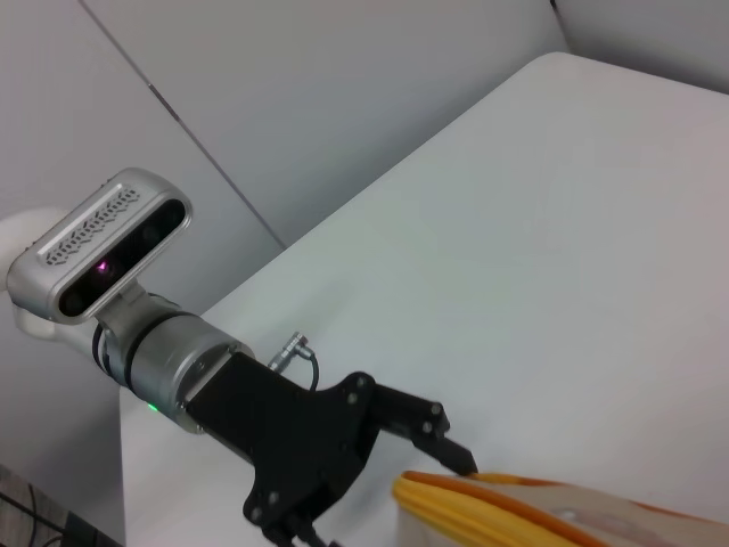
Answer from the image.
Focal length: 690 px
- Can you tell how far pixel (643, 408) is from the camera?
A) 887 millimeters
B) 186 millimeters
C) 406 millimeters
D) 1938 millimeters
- C)
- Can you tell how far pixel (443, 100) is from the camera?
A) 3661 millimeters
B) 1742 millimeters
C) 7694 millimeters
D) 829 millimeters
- D)
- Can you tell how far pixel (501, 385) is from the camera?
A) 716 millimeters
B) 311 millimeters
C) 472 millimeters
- C)
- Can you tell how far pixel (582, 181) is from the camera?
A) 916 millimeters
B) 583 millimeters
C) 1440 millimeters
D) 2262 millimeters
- B)
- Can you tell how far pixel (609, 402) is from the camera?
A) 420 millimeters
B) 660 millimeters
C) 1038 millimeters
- A)
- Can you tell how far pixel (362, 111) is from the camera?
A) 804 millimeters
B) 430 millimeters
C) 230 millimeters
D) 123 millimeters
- A)
